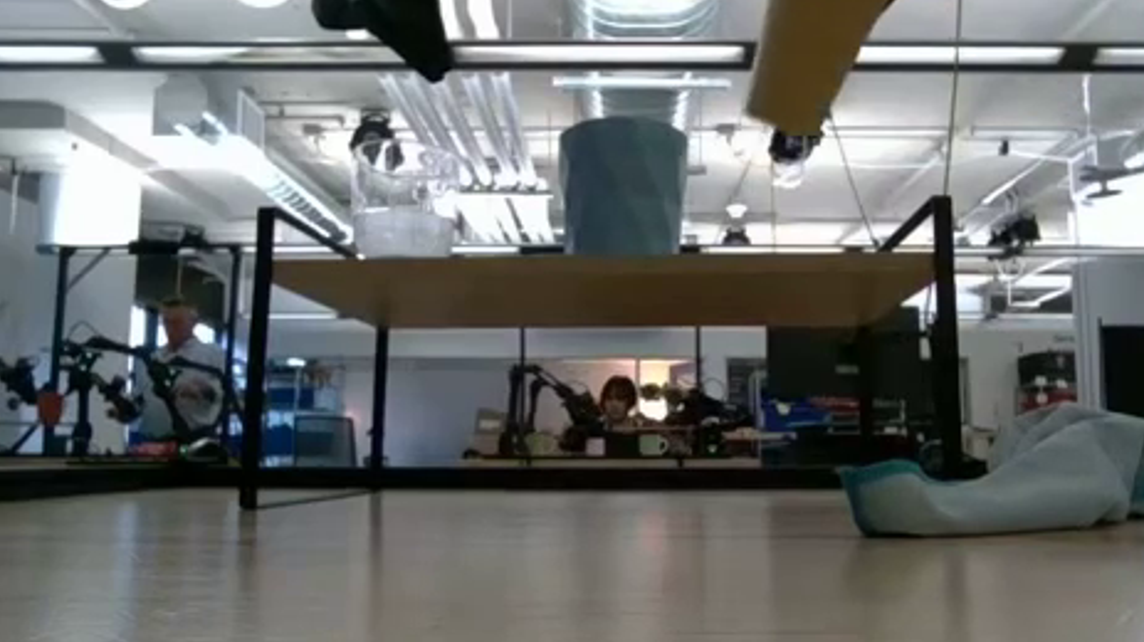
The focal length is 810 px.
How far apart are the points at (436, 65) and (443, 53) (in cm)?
1.0
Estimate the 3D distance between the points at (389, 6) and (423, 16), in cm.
2.3
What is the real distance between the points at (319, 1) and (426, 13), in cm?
10.5
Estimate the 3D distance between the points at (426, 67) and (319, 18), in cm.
10.8
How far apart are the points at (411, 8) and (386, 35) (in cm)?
3.5
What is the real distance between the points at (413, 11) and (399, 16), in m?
0.01
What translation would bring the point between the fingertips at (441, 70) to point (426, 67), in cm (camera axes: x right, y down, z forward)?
-1.1, -0.2, 0.1
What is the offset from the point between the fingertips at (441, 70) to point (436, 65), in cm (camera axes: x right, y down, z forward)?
-0.1, 0.1, -1.2
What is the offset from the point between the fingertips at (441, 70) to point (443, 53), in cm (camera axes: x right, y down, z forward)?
0.4, -0.8, -1.1
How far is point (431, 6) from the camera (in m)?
0.55
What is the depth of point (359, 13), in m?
0.56
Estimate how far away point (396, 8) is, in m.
0.53
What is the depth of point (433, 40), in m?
0.55
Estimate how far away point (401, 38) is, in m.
0.56
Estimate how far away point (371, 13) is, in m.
0.56
